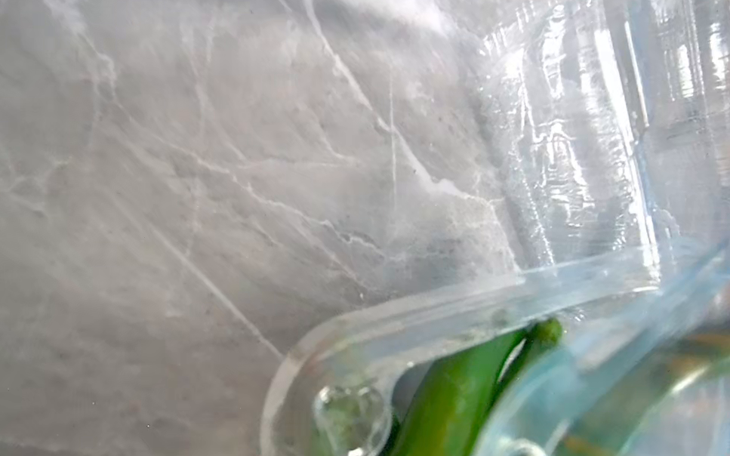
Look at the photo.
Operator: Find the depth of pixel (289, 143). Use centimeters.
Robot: 13.8 centimeters.
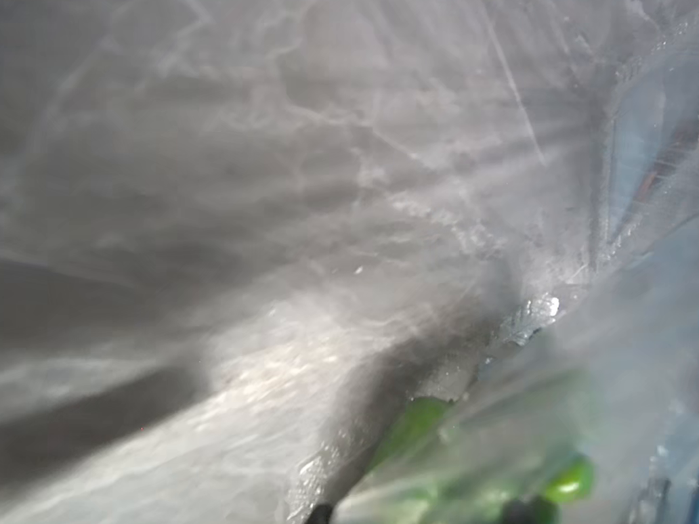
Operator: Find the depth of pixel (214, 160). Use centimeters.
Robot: 10.0 centimeters.
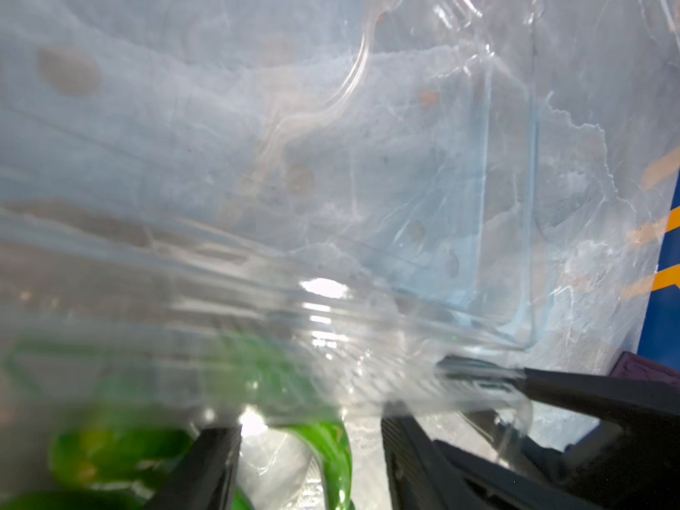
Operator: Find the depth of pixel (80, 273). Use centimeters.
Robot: 6.9 centimeters.
